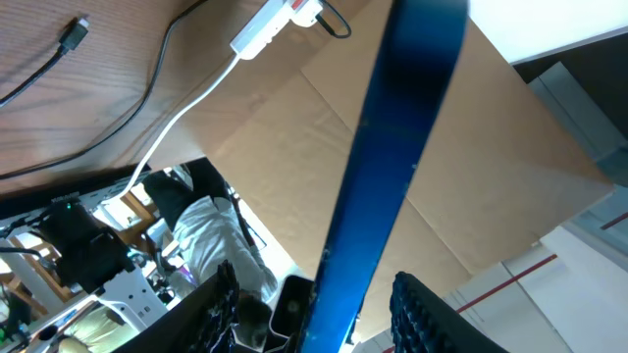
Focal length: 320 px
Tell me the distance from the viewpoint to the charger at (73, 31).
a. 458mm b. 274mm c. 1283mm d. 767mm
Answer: b.
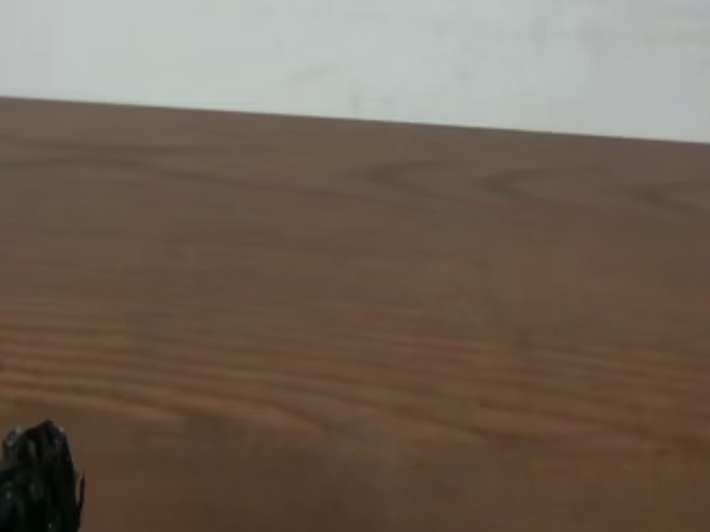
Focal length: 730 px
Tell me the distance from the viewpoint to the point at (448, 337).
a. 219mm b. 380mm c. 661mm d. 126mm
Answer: b.
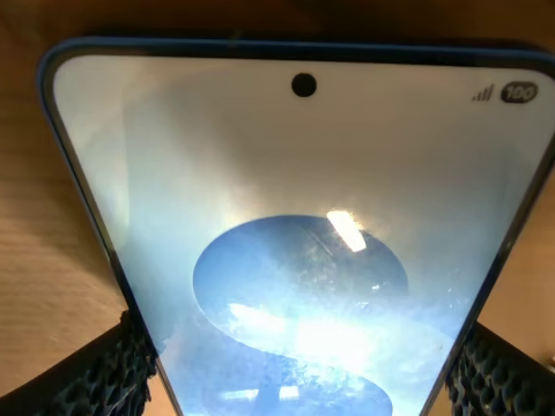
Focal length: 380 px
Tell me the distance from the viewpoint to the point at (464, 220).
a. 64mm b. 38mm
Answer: a.
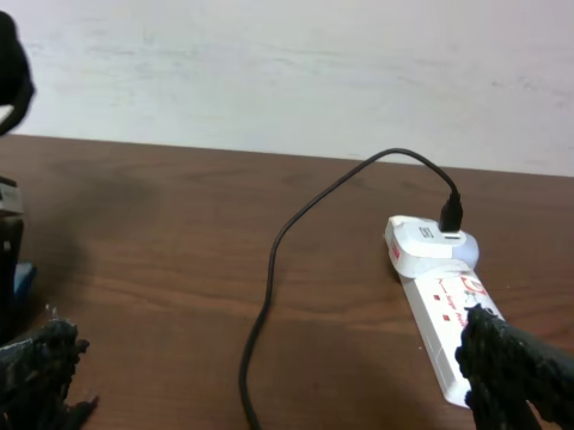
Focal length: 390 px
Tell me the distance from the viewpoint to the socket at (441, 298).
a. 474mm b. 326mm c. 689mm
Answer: b.
